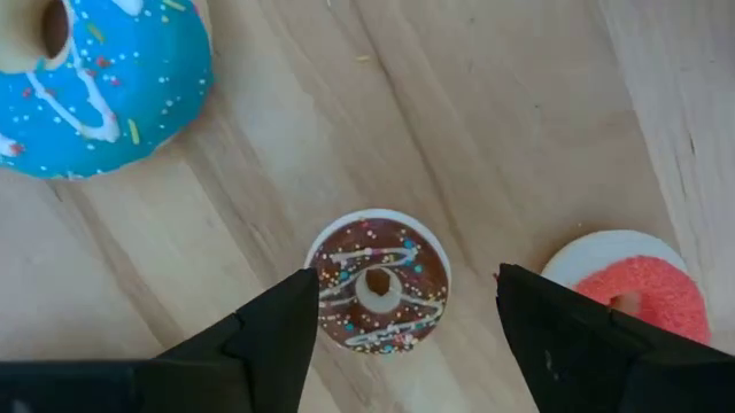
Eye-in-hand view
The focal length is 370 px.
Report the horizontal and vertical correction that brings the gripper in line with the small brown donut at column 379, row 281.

left by 0.007 m; down by 0.008 m

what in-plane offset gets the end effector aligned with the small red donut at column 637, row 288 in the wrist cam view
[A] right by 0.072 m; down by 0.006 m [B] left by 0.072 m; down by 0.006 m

A

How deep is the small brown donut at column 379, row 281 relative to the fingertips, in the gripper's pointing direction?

0.009 m

